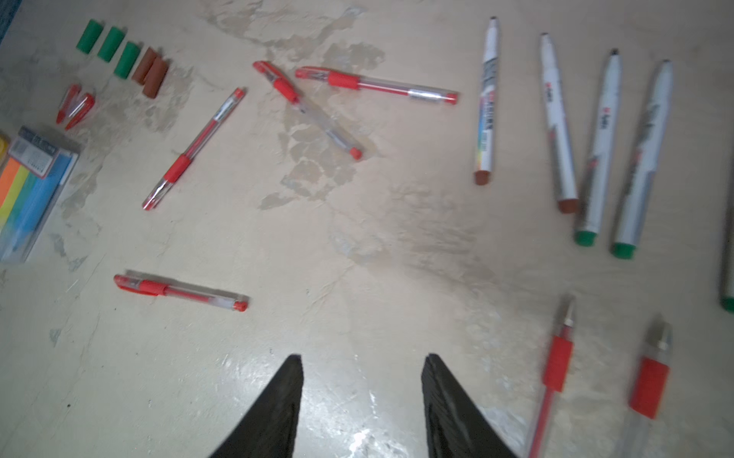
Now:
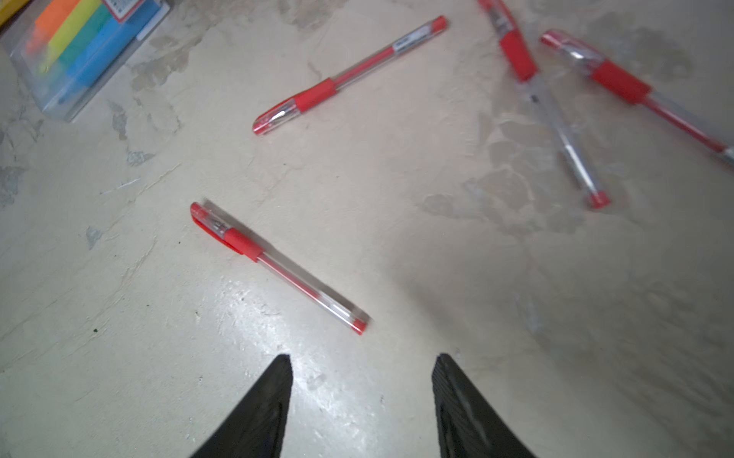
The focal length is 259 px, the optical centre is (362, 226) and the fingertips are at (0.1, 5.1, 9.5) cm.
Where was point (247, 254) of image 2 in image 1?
[160, 293]
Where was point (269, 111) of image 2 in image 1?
[152, 191]
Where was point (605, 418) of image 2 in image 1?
[406, 289]
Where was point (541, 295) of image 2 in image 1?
[345, 228]
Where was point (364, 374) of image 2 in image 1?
[255, 339]
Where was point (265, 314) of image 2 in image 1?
[182, 330]
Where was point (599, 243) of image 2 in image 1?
[368, 179]
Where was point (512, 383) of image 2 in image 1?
[345, 295]
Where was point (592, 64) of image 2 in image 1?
[325, 77]
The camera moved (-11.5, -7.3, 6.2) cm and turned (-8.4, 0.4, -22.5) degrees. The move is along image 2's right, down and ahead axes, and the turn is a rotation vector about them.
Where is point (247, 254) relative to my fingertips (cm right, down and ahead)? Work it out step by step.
Same point in image 1: (160, 293)
Lens distortion: small
Without the rotation = (160, 293) rotated by (8.4, -0.4, 22.5) degrees = (155, 173)
Shift in x = 155 - 247 = -92 px
Pixels from centre = 155 - 362 = -207 px
Depth = (focal length * move right - pixels from centre * move ahead) / shift = (259 * (-11.5) - (-207) * 6.2) / (-92) = (-2978.5 - (-1283.4)) / (-92) = -1695.1 / (-92) = 18.4 cm
Right of the camera = (x - centre x) * depth / focal length = (247 - 362) * 18.4 / 259 = -8.2 cm
Down from the camera = (y - centre y) * depth / focal length = (254 - 226) * 18.4 / 259 = 2.0 cm
Offset = (right, down, depth) - fingertips = (-8.2, 2.0, 18.4) - (0.1, 5.1, 9.5) = (-8.3, -3.1, 8.9) cm
Is that point where the fingertips would close? no
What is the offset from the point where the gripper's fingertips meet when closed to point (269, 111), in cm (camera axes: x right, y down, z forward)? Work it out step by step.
Same point in image 1: (152, 191)
Lens distortion: small
Without the rotation = (152, 191) rotated by (8.4, -0.4, 22.5) degrees = (176, 68)
Shift in x = 176 - 269 = -93 px
Pixels from centre = 176 - 362 = -186 px
Depth = (focal length * move right - pixels from centre * move ahead) / shift = (259 * (-11.5) - (-186) * 6.2) / (-93) = (-2978.5 - (-1153.2)) / (-93) = -1825.3 / (-93) = 19.6 cm
Right of the camera ~ -7.1 cm
Down from the camera ~ -8.2 cm
Offset = (right, down, depth) - fingertips = (-7.1, -8.2, 19.6) - (0.1, 5.1, 9.5) = (-7.2, -13.3, 10.1) cm
Is that point where the fingertips would close? no
